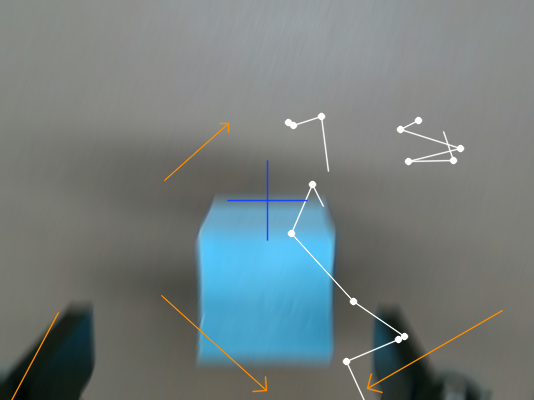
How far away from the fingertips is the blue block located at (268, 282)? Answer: 4.8 centimetres
